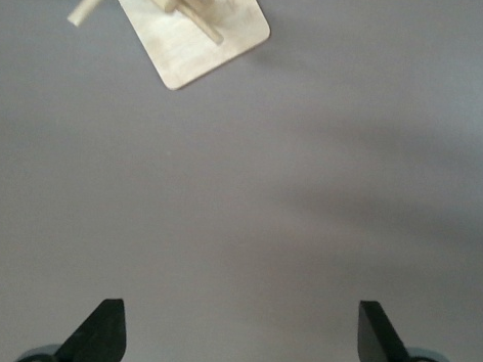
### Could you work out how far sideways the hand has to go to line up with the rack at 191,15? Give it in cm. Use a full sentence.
The left-right offset of the rack at 191,15 with respect to the end effector is 6.2 cm to the left.

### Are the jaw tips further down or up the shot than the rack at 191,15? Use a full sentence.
In the shot, the jaw tips appear further down.

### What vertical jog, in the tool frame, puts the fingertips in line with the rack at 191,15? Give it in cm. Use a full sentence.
In the gripper's own frame, the vertical correction needed to align with the rack at 191,15 is 19.4 cm up.

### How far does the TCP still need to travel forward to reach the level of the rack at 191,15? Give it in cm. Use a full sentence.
The remaining forward travel before the fingers are even with the rack at 191,15 is 23.6 cm.

